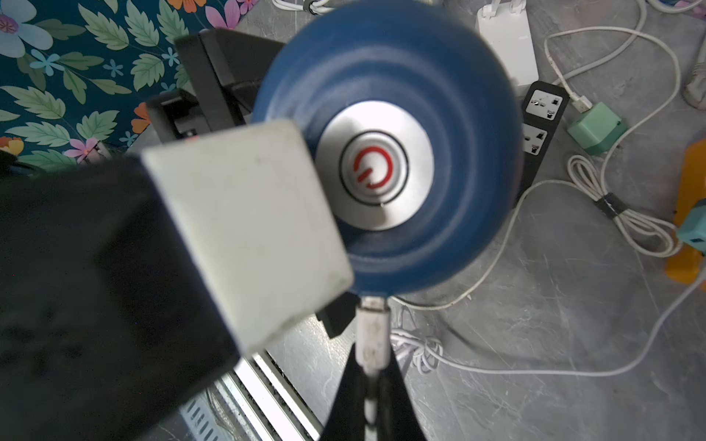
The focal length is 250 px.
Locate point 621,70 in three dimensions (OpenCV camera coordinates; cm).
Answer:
(35.2, -18.4, 33.7)

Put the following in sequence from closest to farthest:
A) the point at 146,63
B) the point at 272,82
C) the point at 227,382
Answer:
the point at 272,82, the point at 227,382, the point at 146,63

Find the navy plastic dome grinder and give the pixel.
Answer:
[458,153]

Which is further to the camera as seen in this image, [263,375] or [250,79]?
[263,375]

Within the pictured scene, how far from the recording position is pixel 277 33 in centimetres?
50.3

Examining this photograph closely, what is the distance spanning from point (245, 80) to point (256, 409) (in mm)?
387

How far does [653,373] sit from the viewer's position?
25.4 cm

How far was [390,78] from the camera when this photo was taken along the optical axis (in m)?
0.059

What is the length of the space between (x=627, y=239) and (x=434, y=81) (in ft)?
1.187

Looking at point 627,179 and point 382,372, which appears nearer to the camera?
point 382,372

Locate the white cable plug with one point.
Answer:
(372, 324)

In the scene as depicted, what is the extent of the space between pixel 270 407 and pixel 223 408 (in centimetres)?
7.0

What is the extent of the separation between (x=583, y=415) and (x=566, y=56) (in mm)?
428

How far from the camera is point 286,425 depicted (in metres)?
0.314

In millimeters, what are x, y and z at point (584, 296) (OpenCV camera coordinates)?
(253, 89, 283)

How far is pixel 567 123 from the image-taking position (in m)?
0.335

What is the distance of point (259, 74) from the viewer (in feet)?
0.321

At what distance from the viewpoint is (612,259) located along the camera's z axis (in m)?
0.287

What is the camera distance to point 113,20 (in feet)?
1.438
